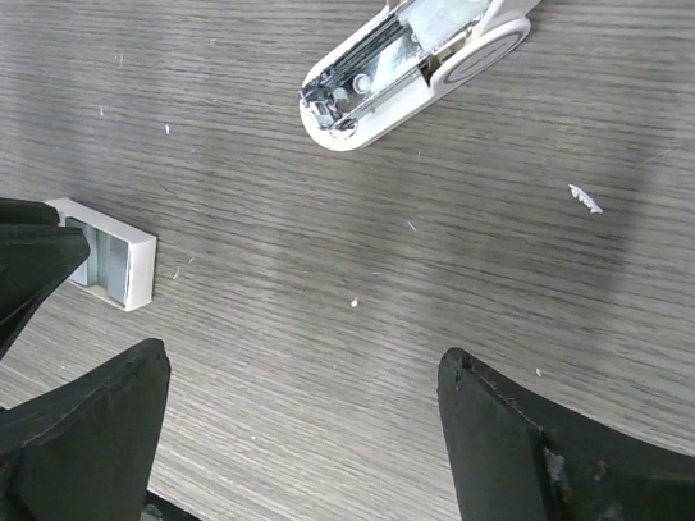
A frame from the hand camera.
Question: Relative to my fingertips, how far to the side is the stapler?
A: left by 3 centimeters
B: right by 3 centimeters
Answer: B

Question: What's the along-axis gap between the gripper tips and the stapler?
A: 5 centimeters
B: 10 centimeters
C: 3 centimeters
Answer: A

